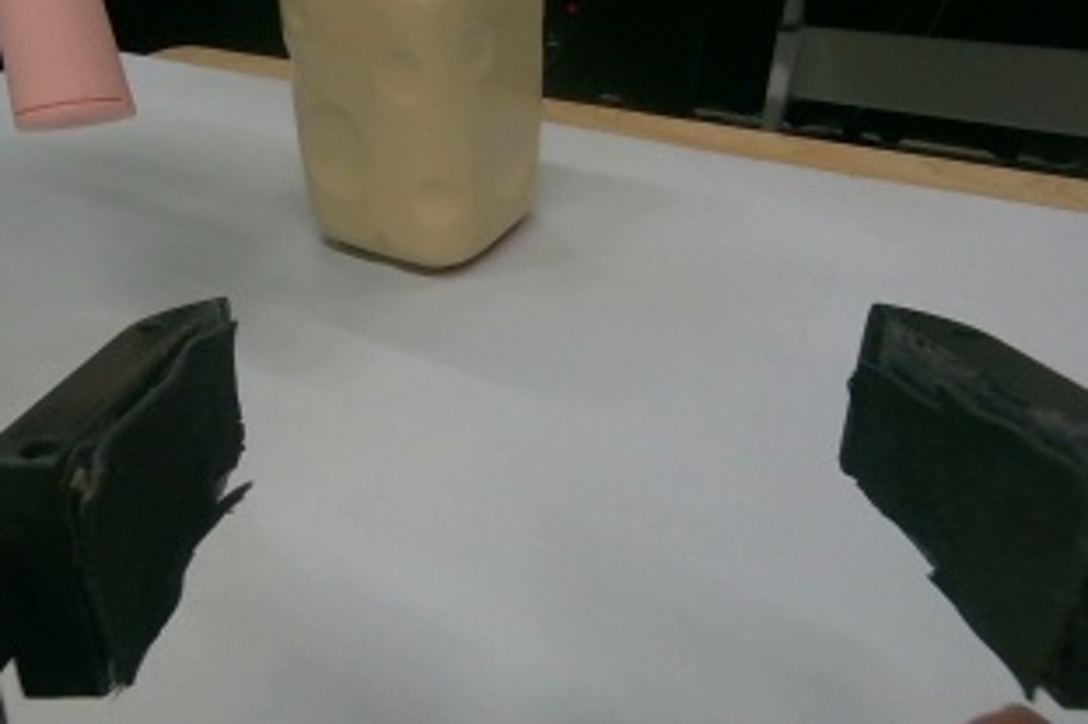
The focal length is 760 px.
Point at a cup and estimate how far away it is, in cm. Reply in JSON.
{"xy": [411, 19], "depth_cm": 25.3}
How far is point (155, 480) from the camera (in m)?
0.07
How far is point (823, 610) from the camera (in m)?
0.18
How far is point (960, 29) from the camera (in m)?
1.58
